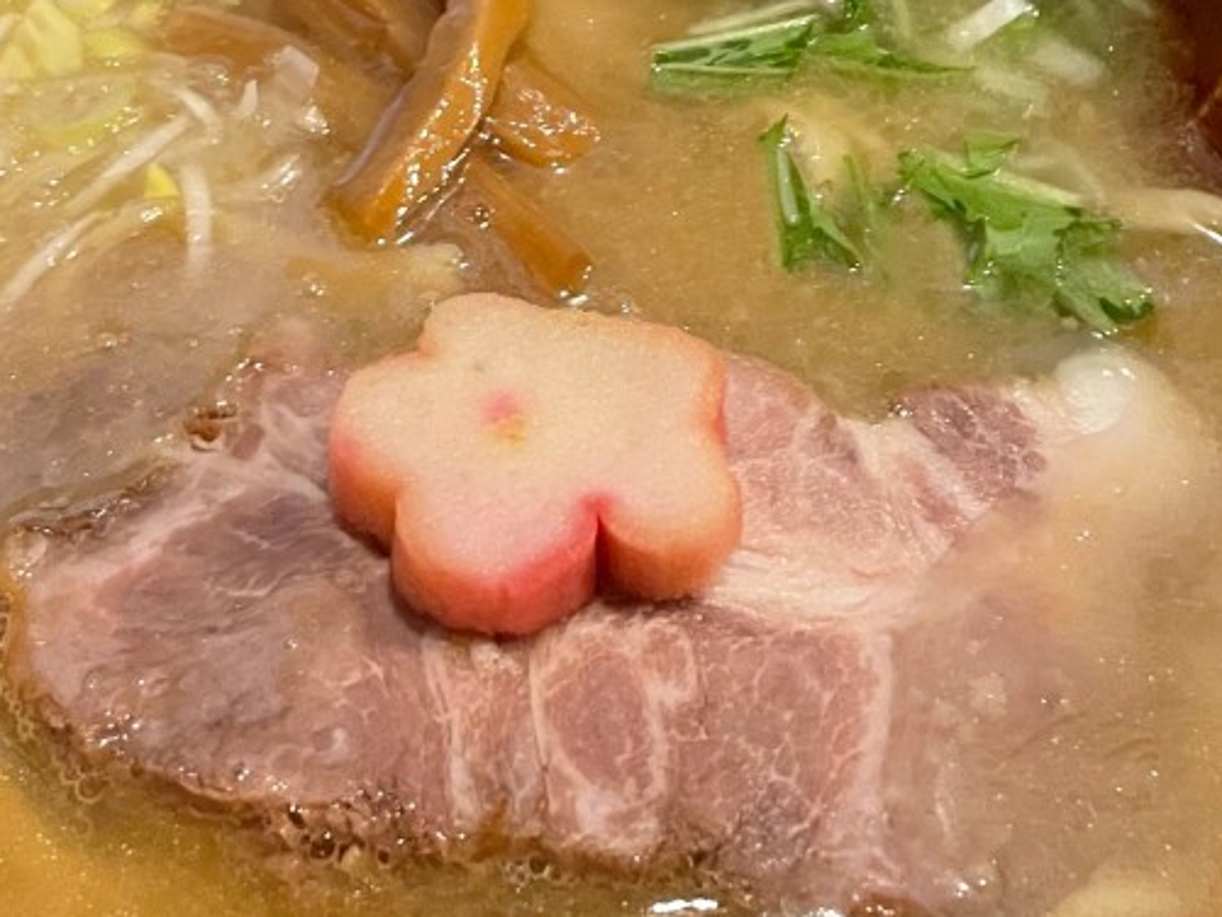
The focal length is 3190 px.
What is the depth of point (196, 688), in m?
0.278
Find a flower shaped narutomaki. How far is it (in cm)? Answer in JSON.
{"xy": [537, 462], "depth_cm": 27.9}
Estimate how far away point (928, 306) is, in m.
0.315
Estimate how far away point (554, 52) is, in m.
0.337
